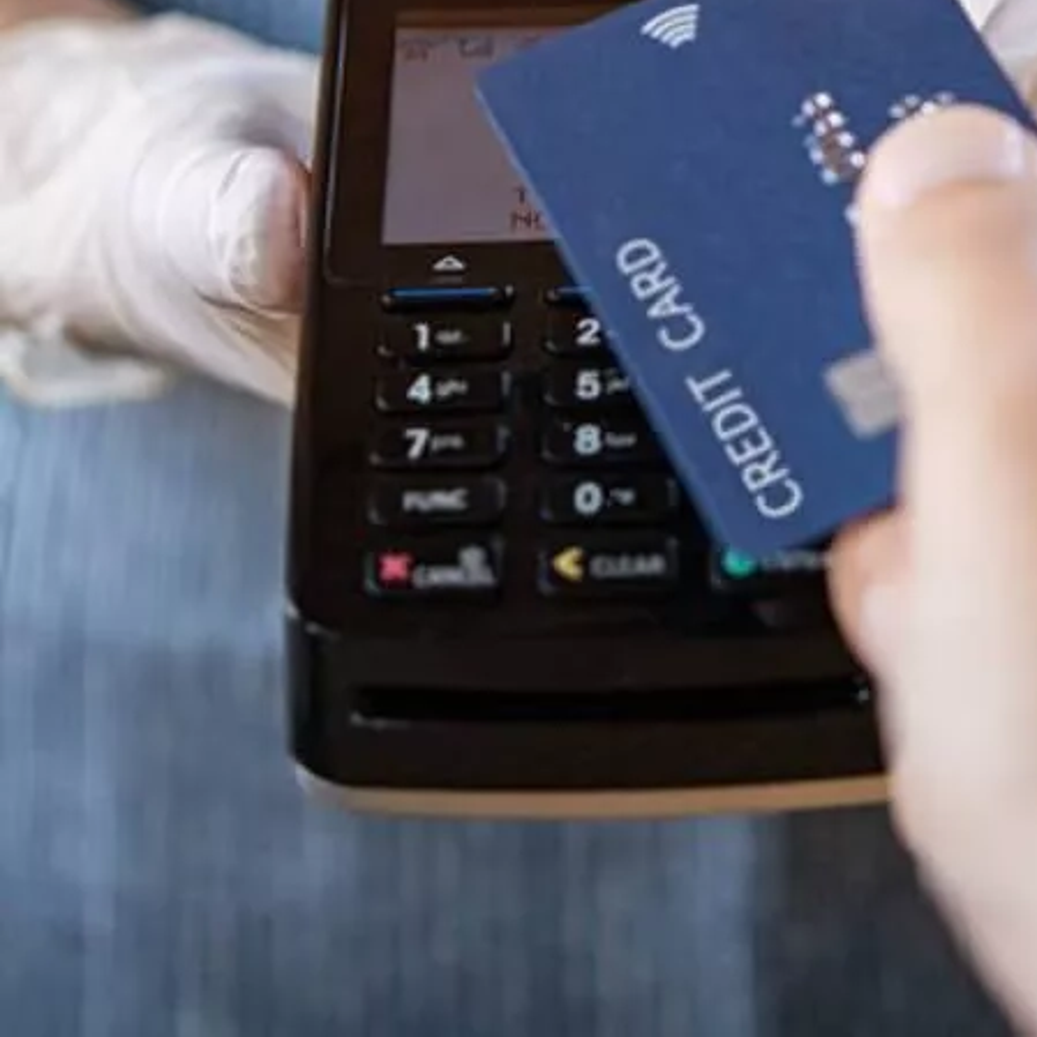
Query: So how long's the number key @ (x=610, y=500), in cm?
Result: around 1.8 cm
